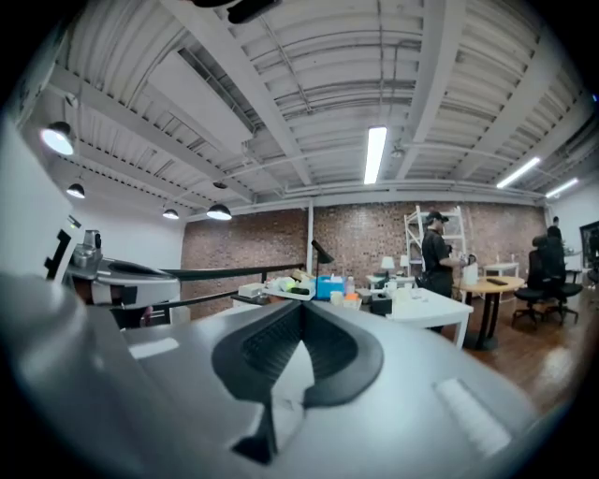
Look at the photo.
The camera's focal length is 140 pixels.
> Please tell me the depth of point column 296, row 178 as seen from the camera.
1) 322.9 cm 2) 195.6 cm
1) 322.9 cm
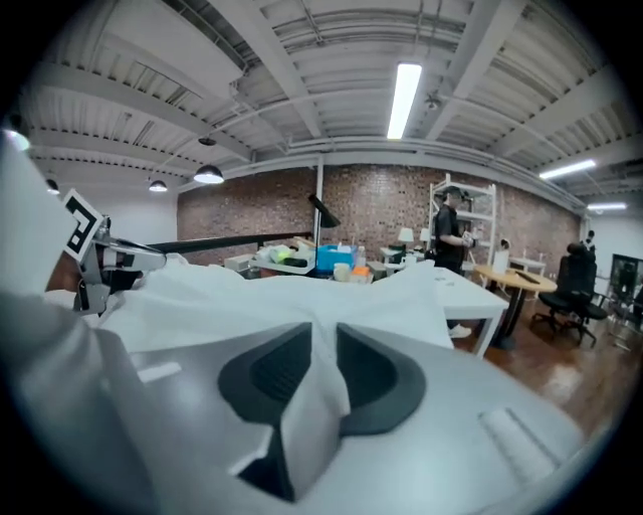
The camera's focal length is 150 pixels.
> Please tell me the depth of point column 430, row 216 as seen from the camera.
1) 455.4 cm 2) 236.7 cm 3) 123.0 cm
2) 236.7 cm
